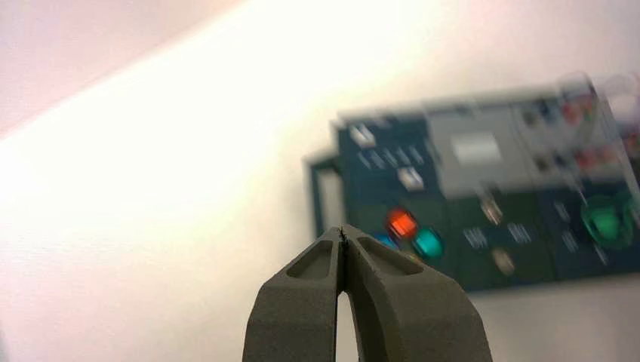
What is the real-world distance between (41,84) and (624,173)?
2.709ft

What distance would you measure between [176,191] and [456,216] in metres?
0.383

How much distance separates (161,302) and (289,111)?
32.7 centimetres

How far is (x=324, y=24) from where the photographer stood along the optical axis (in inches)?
21.04

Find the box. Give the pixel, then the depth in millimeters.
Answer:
(483, 204), 361 millimeters

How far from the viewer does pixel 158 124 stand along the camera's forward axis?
511 mm

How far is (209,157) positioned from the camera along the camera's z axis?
0.493 metres

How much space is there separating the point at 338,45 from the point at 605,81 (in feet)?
1.320

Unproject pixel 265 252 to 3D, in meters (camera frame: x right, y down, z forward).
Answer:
(-0.075, 0.095, 0.453)

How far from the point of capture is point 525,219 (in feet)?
1.162

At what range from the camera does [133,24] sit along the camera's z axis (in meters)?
0.554

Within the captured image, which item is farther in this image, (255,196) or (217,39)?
(217,39)

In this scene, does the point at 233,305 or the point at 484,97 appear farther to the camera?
the point at 484,97

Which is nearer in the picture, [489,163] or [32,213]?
[489,163]

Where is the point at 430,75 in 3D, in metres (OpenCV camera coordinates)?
(0.171, -0.167, 0.500)

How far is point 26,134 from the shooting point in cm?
52.0

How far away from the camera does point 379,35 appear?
1.716ft

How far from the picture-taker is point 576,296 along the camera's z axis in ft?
1.350
